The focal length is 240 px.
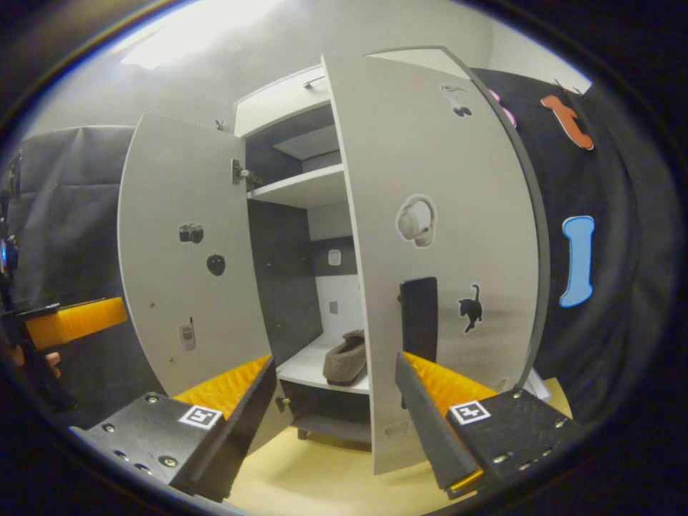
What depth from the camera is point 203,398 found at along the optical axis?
0.074 m

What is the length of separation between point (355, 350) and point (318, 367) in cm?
13.8

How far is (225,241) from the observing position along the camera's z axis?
14.92 inches

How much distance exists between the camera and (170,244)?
278mm

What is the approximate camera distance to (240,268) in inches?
15.99

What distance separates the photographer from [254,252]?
0.458 meters

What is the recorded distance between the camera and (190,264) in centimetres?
30.9

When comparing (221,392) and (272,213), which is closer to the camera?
(221,392)

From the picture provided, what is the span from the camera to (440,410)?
0.240ft

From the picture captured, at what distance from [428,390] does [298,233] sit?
58.2 cm

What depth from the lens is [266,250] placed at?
1.644ft

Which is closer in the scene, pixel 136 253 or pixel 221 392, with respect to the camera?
pixel 221 392

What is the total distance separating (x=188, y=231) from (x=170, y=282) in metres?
0.096

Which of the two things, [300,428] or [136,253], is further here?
[300,428]

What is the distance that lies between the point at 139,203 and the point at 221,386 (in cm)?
31.3

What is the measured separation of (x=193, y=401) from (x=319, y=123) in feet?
1.801

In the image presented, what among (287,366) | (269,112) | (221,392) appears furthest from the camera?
(287,366)

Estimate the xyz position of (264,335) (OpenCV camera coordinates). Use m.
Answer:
(-0.165, 0.182, 0.437)

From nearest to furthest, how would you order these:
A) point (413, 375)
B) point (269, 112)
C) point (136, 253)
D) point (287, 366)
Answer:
point (413, 375) < point (136, 253) < point (269, 112) < point (287, 366)

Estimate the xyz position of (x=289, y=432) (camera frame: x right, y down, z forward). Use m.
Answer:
(-0.152, 0.579, 0.480)

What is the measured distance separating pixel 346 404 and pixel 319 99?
2.741 ft

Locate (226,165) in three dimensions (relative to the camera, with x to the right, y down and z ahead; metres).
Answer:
(-0.231, -0.210, 0.384)

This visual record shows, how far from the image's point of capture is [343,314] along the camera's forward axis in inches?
26.97
